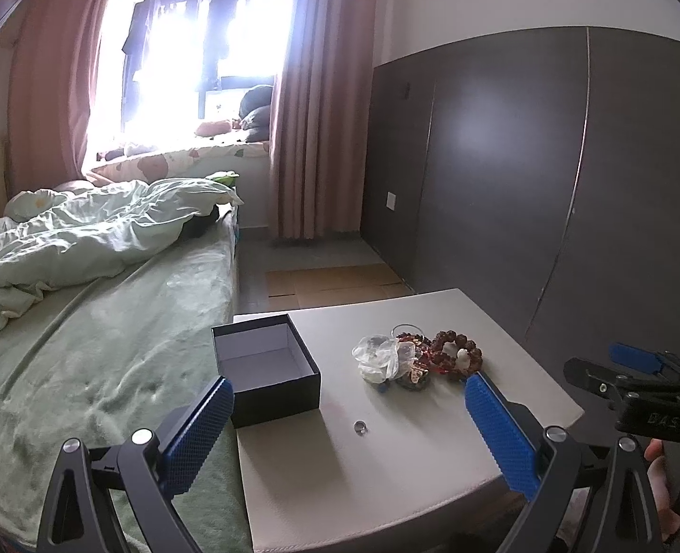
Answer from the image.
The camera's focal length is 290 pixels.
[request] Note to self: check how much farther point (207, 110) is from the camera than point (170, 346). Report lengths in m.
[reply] 1.75 meters
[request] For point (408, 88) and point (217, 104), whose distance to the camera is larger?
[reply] Point (217, 104)
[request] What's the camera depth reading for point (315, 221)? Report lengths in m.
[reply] 1.82 meters
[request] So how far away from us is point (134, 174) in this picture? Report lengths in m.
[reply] 1.41 meters
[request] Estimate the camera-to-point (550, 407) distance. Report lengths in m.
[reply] 0.30 meters
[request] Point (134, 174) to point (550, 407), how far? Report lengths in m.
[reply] 2.10 meters
